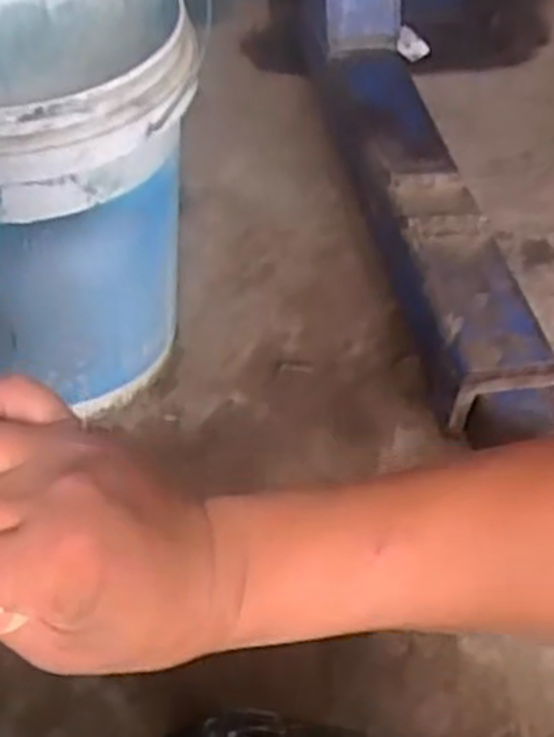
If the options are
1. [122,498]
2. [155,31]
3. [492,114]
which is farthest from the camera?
[492,114]

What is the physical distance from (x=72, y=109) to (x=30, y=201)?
0.080 meters

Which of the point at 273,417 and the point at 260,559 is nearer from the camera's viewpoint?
the point at 260,559

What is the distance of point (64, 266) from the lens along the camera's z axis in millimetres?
752

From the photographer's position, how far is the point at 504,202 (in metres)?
1.153

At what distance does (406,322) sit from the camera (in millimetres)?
1027

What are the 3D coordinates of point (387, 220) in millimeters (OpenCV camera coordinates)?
(126, -170, 1108)

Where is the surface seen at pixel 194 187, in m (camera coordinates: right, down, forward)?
(-0.103, -0.226, 1.191)

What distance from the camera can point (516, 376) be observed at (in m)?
0.857

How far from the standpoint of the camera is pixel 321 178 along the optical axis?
3.872 feet

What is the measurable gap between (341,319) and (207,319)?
0.145 m

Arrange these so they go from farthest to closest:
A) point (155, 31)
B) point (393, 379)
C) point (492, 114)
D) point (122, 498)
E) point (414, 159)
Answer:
1. point (492, 114)
2. point (414, 159)
3. point (393, 379)
4. point (155, 31)
5. point (122, 498)

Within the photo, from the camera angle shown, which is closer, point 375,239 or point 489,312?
point 489,312

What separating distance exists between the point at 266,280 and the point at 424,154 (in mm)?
226

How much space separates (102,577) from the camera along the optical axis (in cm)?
31.4

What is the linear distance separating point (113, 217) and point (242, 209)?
1.367 feet

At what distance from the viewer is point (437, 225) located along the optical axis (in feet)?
3.195

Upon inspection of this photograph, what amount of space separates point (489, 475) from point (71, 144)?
431mm

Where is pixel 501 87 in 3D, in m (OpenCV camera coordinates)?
(0.310, -0.390, 1.356)

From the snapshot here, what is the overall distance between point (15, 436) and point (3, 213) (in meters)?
0.412

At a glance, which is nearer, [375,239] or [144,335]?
[144,335]

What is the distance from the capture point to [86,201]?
0.734 metres

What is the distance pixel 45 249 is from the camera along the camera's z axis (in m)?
0.736
